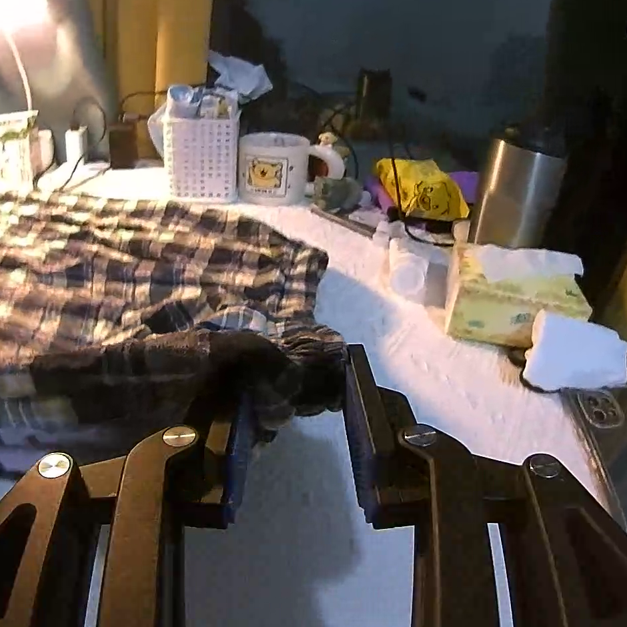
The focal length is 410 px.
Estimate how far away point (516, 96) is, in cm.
72.5
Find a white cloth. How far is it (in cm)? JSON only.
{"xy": [570, 352], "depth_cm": 25.0}
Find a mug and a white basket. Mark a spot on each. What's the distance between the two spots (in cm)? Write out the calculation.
Mug: pixel (274, 159), depth ≈ 51.6 cm
White basket: pixel (200, 147), depth ≈ 49.8 cm
Gap across the image ≈ 9.4 cm
Depth gap = 51.6 − 49.8 = 1.8 cm
Straight-line distance = √(gap across the image² + depth gap²) = √(9.4² + 1.8²) = 9.6 cm
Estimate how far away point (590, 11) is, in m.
0.597
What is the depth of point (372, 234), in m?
0.471
